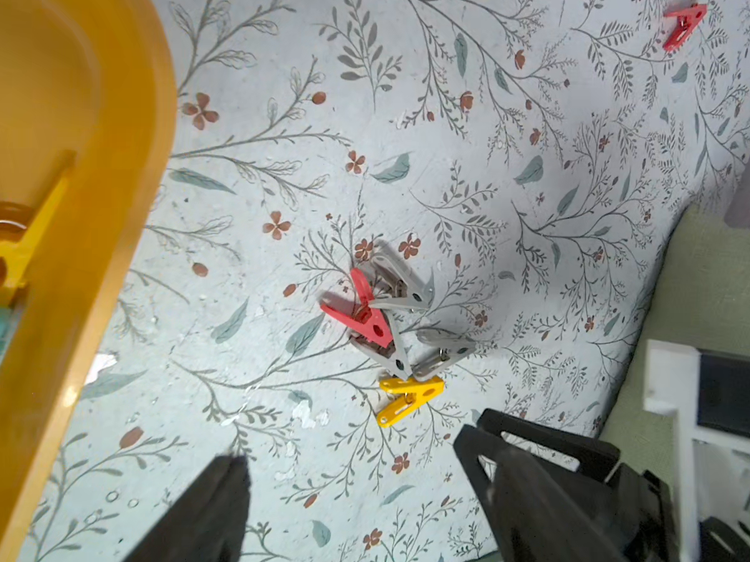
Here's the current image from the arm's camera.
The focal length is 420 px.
Prompt: What's the approach-axis offset to the yellow clothespin near (413, 394) from the fingertips? Answer in a sentence.
Response: The axial distance from the jaws to the yellow clothespin near (413, 394) is 16.3 cm.

Prompt: Check whether the yellow clothespin near (413, 394) lies right of the TCP.
Response: yes

